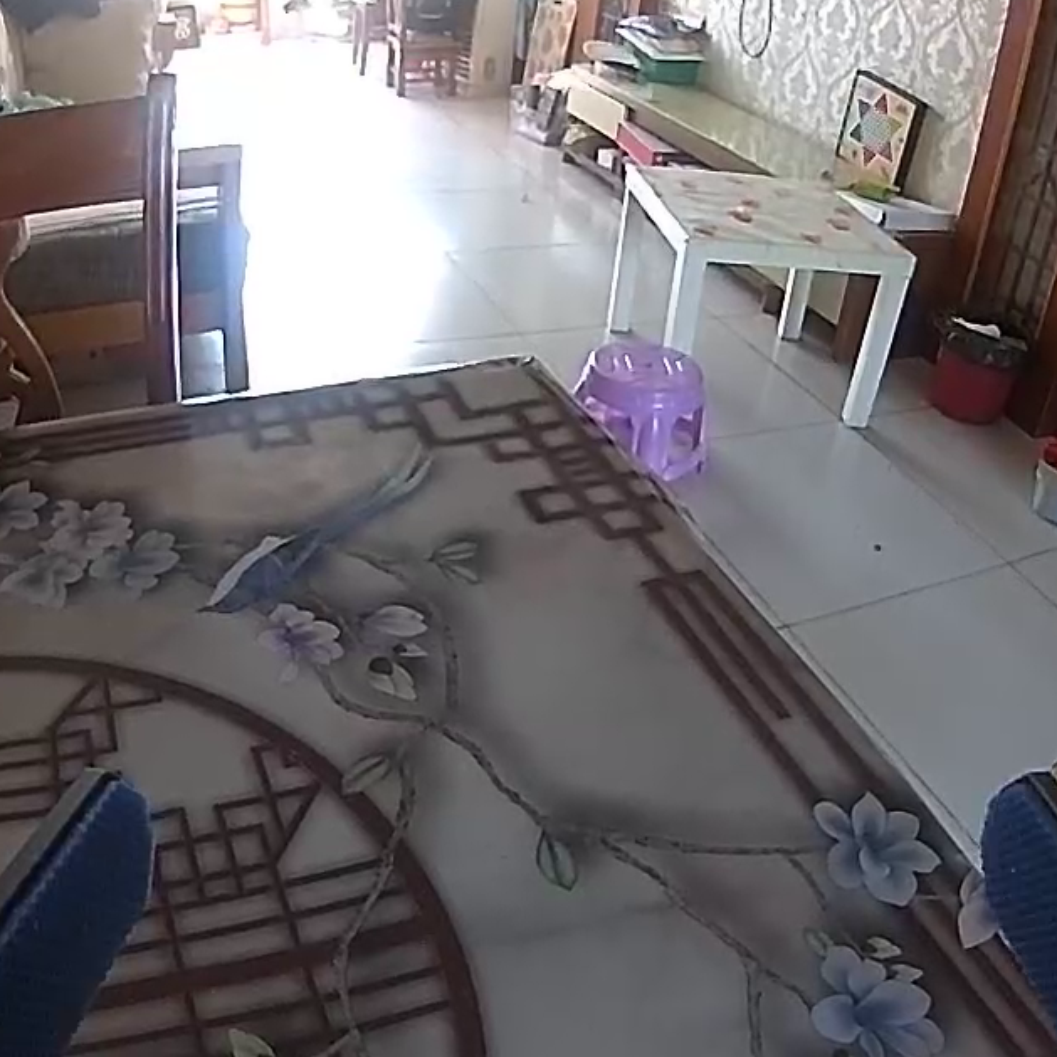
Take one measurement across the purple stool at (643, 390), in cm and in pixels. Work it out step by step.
Real size: about 30.1 cm
Edge pixels: (599, 346), (705, 452)
Size in the image = sqrt((705 - 599)^2 + (452 - 346)^2) = 150 px
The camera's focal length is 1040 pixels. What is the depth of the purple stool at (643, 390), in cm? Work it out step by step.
Depth = focal length * real size / size in the image = 1040 * 30.1 / 150 = 208.7 cm
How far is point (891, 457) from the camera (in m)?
2.254
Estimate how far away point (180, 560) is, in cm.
56.1
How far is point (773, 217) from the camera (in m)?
2.229
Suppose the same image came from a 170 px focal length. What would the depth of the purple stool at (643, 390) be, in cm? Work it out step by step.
Depth = focal length * real size / size in the image = 170 * 30.1 / 150 = 34.1 cm
